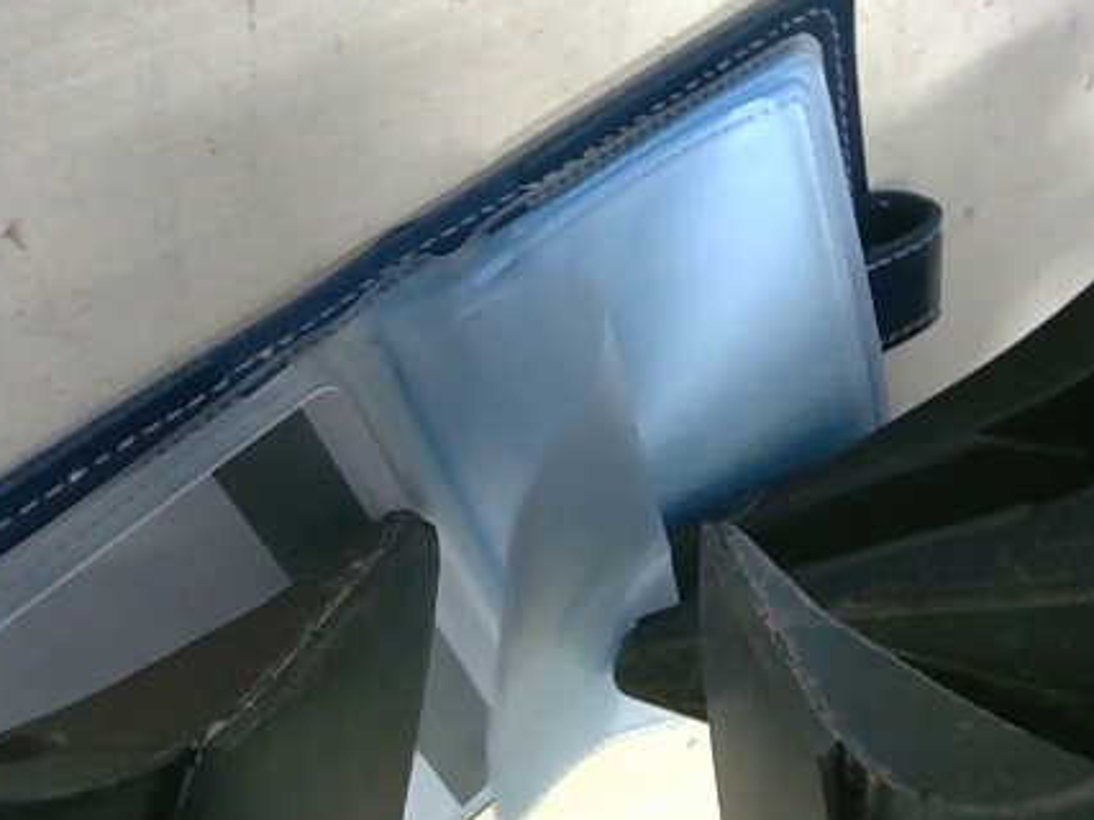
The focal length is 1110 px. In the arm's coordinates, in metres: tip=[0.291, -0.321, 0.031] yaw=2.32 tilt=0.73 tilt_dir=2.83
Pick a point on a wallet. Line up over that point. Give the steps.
Wallet: at (585, 352)
Going straight down, the gripper lands at: (501, 492)
Gap right in the image ≈ 0.012 m
Gap up in the image ≈ 0.020 m
Image right, in the arm's axes = (cos(yaw), sin(yaw)) = (cos(2.32), sin(2.32)) = (-0.681, 0.732)
Image up, in the arm's axes = (-sin(yaw), cos(yaw)) = (-0.732, -0.681)
Move = gap right × image right + gap up × image up = 0.012 × (-0.681, 0.732) + 0.020 × (-0.732, -0.681) = (-0.023, -0.005) m
Target = tip + move = (0.291, -0.321) + (-0.023, -0.005) = (0.268, -0.326) m
Length of the move = √((-0.023)² + (-0.005)²) = 0.024 m
Lined up to begin with (within 0.02 m)? 0.024 ≥ 0.02, so no
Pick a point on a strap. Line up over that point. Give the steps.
Strap: at (903, 221)
Going straight down, the gripper lands at: (501, 492)
Gap right in the image ≈ 0.081 m
Gap up in the image ≈ 0.022 m
Image right, in the arm's axes = (cos(yaw), sin(yaw)) = (cos(2.32), sin(2.32)) = (-0.681, 0.732)
Image up, in the arm's axes = (-sin(yaw), cos(yaw)) = (-0.732, -0.681)
Move = gap right × image right + gap up × image up = 0.081 × (-0.681, 0.732) + 0.022 × (-0.732, -0.681) = (-0.071, 0.044) m
Target = tip + move = (0.291, -0.321) + (-0.071, 0.044) = (0.220, -0.277) m
Length of the move = √((-0.071)² + 0.044²) = 0.084 m
Lined up to begin with (within 0.02 m)? 0.084 ≥ 0.02, so no
